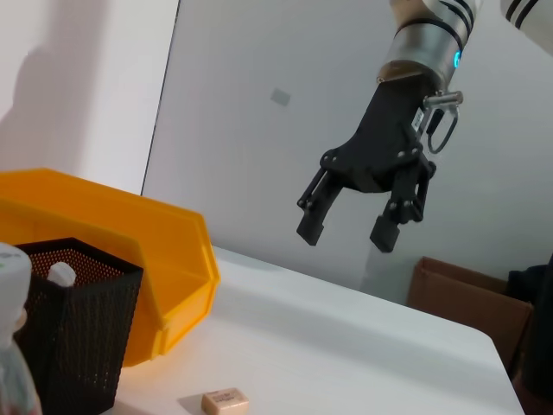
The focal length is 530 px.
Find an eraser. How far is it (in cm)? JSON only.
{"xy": [229, 401], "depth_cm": 41.2}
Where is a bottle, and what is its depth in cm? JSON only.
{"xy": [18, 392], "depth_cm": 16.0}
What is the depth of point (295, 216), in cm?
87.5
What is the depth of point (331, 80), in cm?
83.2
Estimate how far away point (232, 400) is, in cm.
41.5
